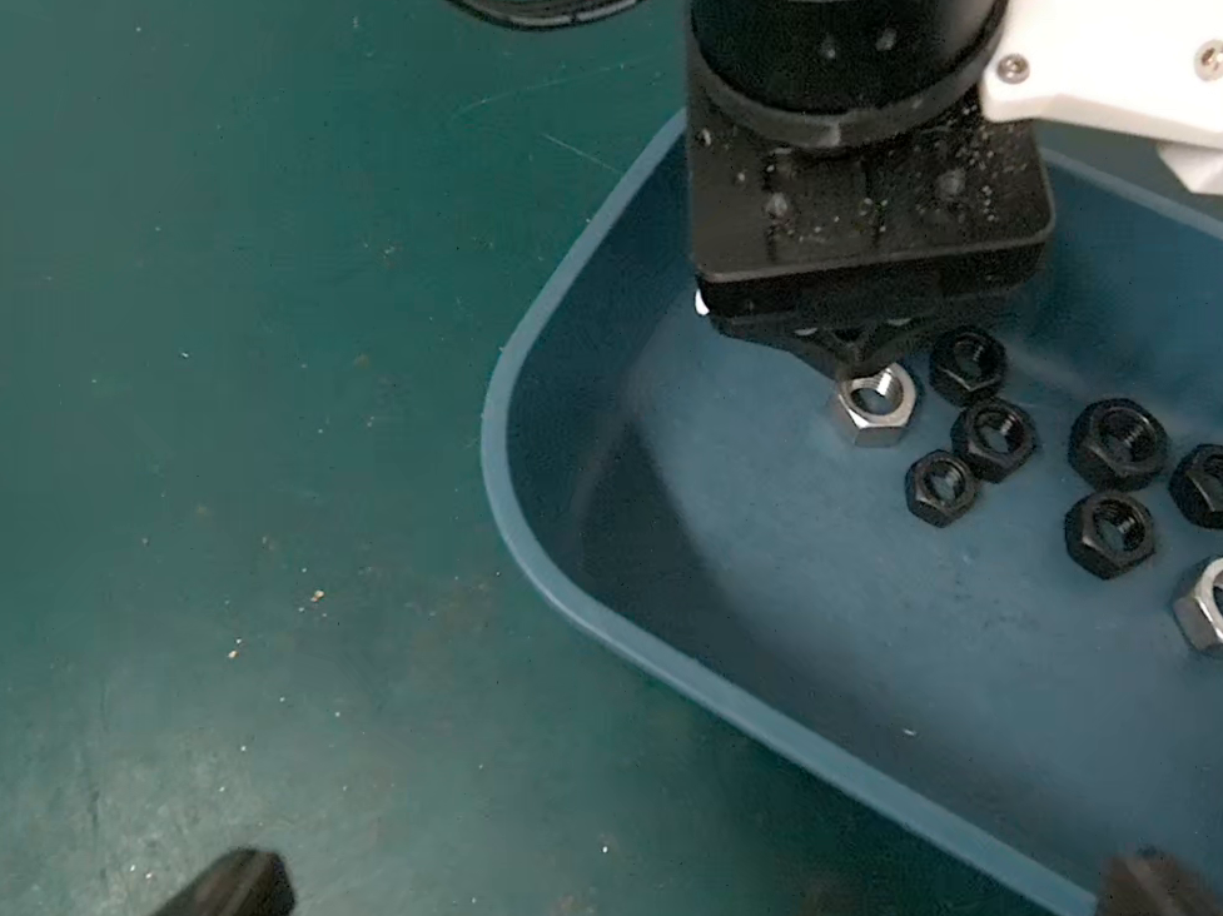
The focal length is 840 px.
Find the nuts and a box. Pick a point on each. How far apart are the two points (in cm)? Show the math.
Nuts: at (1113, 446), depth ≈ 26.3 cm
Box: at (625, 524), depth ≈ 24.6 cm
Offset across the image ≈ 15.3 cm
Depth offset = 26.3 - 24.6 = 1.7 cm
Straight-line distance = sqrt(offset across the image^2 + depth offset^2) = sqrt(15.3^2 + 1.7^2) = 15.4 cm
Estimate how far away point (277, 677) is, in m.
0.23
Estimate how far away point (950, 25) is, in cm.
15.1
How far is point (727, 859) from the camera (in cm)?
21.2
